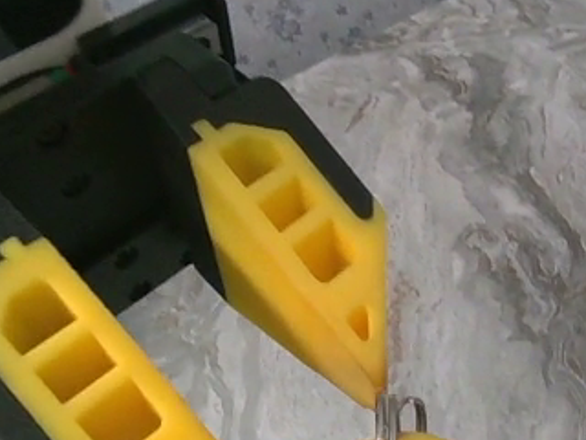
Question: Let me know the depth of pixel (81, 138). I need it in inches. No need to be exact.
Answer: about 6 inches

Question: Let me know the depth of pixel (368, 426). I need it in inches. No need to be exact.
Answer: about 16 inches

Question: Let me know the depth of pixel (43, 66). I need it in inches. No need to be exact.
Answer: about 7 inches

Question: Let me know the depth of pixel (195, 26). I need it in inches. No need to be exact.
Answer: about 7 inches

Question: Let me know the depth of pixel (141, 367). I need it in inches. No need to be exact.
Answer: about 5 inches

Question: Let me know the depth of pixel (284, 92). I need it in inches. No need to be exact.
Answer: about 6 inches

